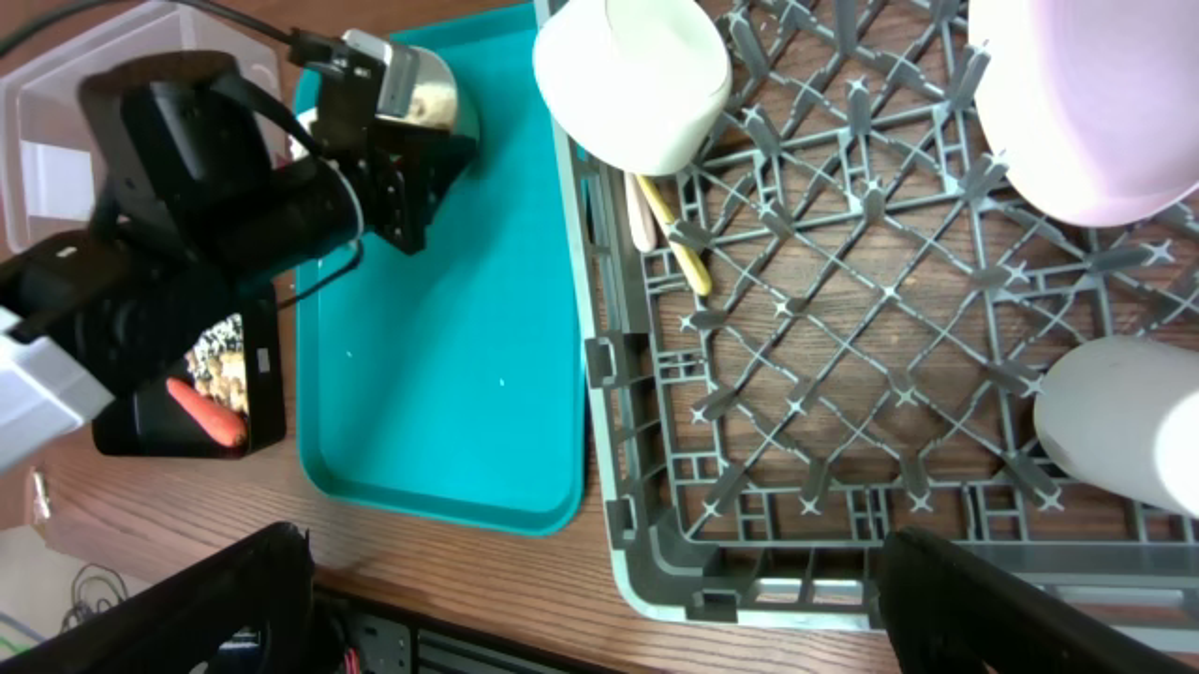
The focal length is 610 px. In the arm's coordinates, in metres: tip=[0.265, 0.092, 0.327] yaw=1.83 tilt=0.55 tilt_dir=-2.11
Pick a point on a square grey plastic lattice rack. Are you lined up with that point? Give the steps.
Square grey plastic lattice rack: pixel (814, 395)
Where the gripper would land: (794, 366)
Gap right in the picture ≈ 0.013 m
Gap up in the picture ≈ -0.019 m
Picture right, in the arm's axes = (cos(yaw), sin(yaw)) = (cos(1.83), sin(1.83)) = (-0.256, 0.967)
Picture up, in the arm's axes = (-sin(yaw), cos(yaw)) = (-0.967, -0.256)
Move = gap right × picture right + gap up × picture up = 0.013 × (-0.256, 0.967) + (-0.019) × (-0.967, -0.256) = (0.015, 0.017) m
New position = tip + move = (0.265, 0.092) + (0.015, 0.017) = (0.280, 0.109) m
Length of the move = √(0.015² + 0.017²) = 0.023 m
Lined up (within 0.02 m)? 0.023 ≥ 0.02, so no
